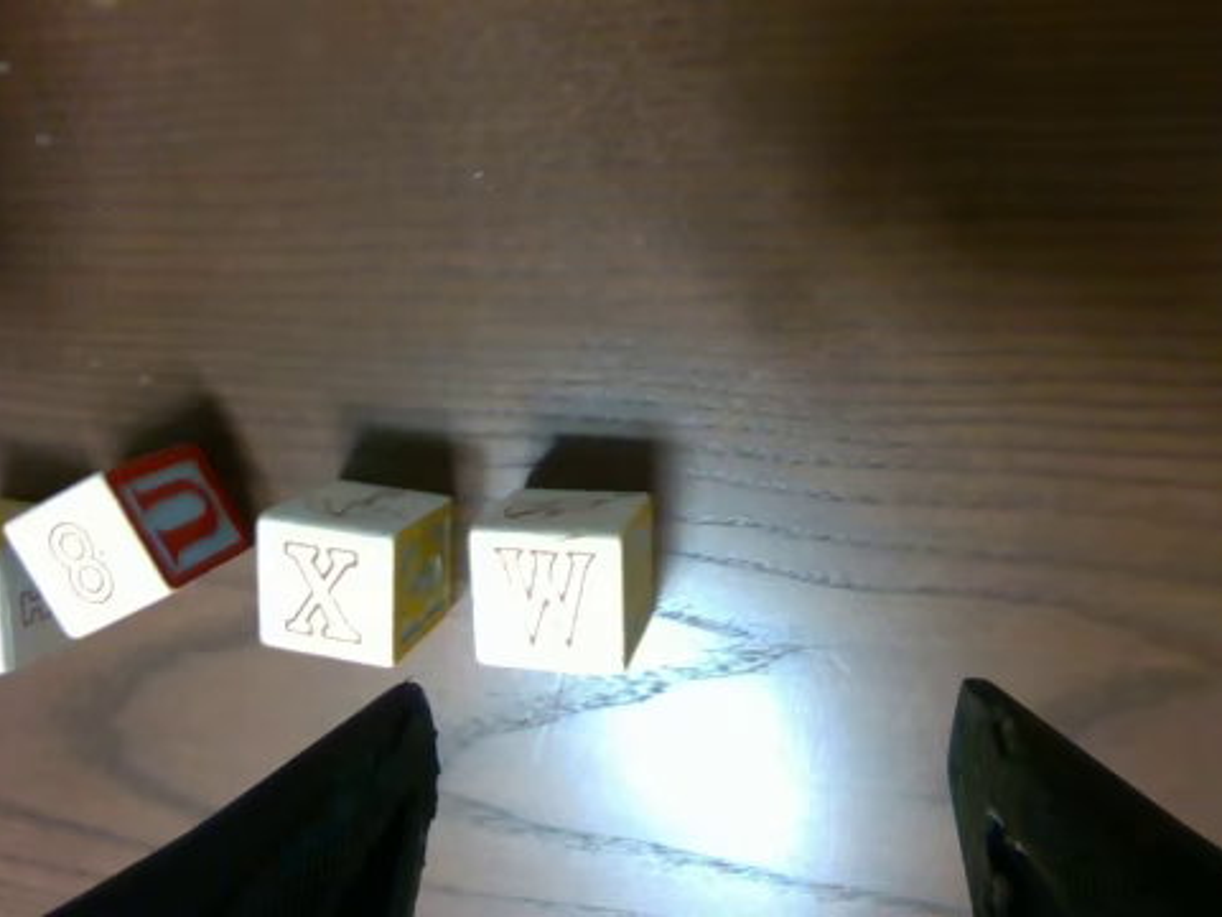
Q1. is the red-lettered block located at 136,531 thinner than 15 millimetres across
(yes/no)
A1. no

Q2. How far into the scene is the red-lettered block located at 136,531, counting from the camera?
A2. 17.5 centimetres

